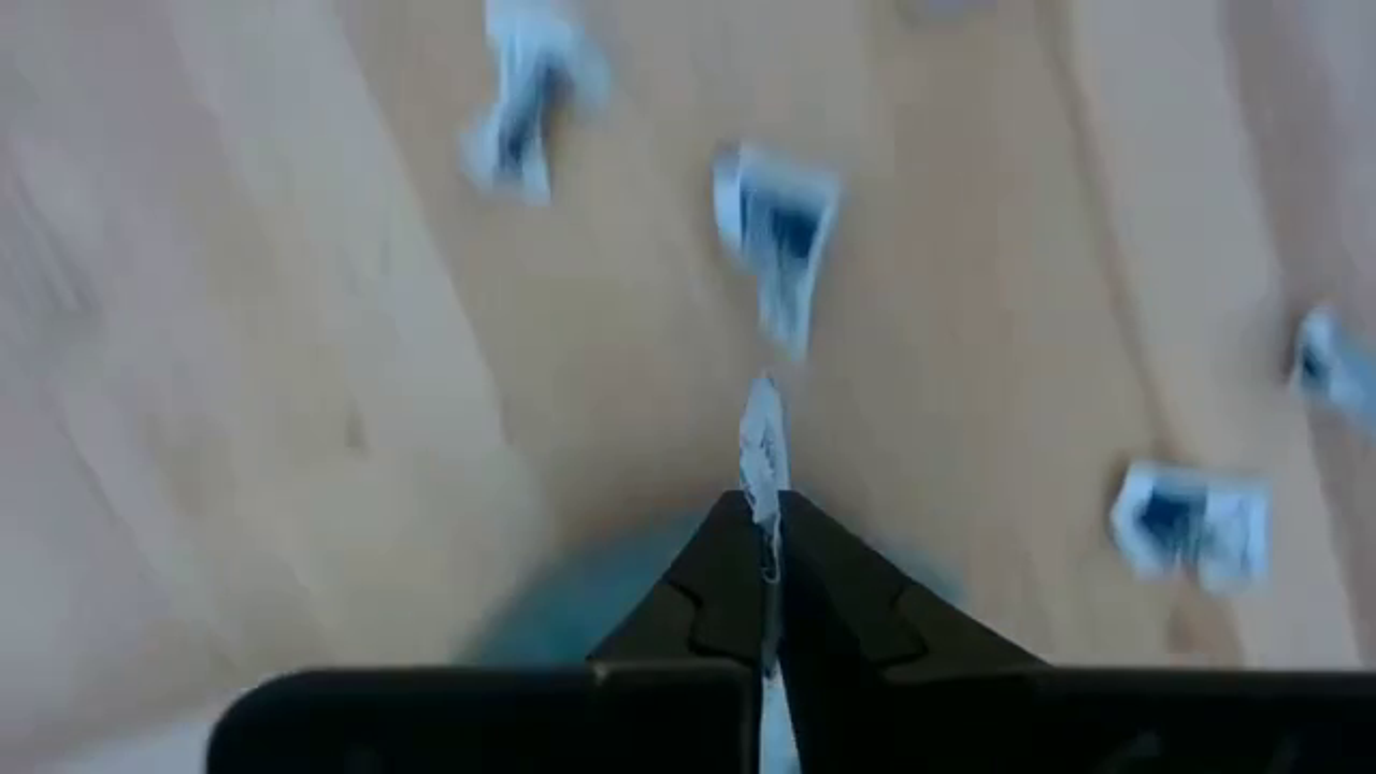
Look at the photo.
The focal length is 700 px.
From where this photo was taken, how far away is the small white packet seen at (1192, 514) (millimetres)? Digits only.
216
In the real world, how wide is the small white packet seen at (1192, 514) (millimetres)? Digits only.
30
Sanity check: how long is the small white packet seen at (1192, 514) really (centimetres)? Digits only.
5.0
